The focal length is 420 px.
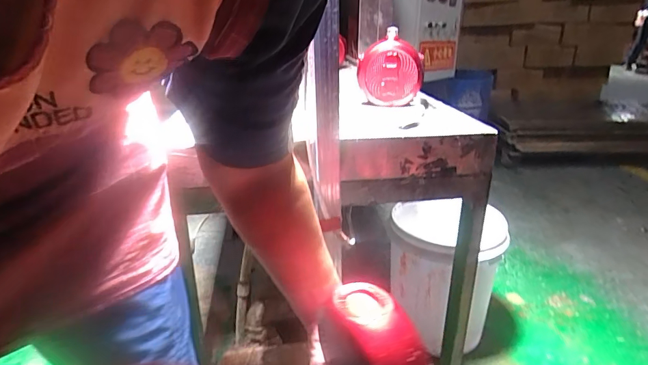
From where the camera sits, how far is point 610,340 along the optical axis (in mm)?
1158

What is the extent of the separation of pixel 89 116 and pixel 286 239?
0.791 ft

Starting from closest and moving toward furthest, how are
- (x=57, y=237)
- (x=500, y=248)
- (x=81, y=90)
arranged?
(x=81, y=90)
(x=57, y=237)
(x=500, y=248)

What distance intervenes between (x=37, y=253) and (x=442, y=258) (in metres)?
0.819

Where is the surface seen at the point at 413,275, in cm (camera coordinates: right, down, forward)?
(22.9, 23.6, 108.1)

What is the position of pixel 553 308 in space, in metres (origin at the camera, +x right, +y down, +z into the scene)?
(0.693, 0.381, 1.283)

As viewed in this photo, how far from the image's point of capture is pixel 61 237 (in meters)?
0.416

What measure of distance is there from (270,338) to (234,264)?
1.897 feet

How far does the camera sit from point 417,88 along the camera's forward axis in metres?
0.873

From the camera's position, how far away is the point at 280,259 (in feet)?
1.528

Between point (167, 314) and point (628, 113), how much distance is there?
104.54 inches

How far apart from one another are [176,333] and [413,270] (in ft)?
2.304

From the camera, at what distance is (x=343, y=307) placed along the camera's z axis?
1.291ft

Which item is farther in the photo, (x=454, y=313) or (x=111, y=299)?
(x=454, y=313)

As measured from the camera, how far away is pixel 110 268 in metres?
0.455

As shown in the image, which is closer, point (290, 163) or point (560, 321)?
point (290, 163)

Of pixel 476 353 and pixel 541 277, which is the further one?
pixel 541 277

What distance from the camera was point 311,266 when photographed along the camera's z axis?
1.547 feet

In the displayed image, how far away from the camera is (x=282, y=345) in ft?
3.819

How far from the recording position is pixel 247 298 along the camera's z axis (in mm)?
1170

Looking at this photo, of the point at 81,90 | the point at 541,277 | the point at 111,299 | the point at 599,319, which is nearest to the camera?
the point at 81,90

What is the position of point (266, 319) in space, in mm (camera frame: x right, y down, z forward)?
(-159, 376, 1165)

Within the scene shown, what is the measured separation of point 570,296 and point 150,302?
1.290 meters
